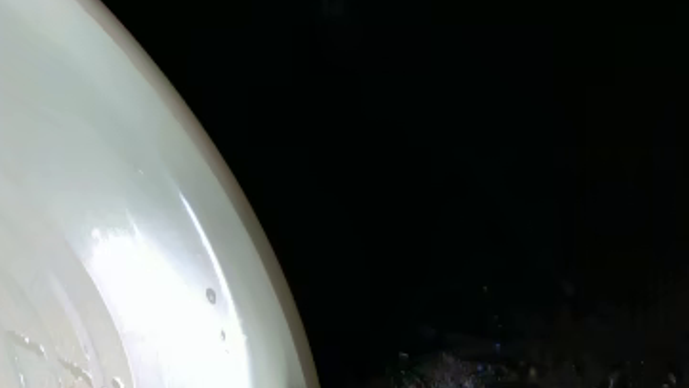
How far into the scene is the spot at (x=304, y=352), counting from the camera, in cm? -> 9.7
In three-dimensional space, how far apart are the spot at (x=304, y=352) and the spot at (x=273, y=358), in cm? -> 0.5
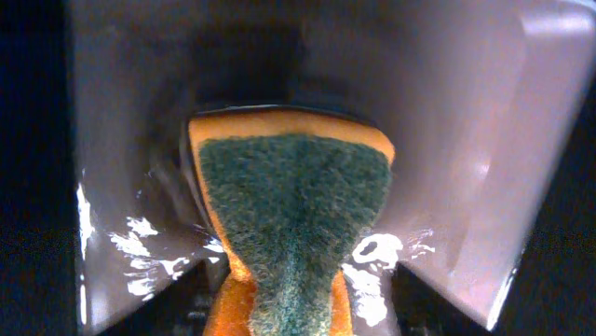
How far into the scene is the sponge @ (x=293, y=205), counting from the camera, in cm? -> 8.1
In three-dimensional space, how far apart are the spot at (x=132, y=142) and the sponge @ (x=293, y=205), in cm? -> 5.4
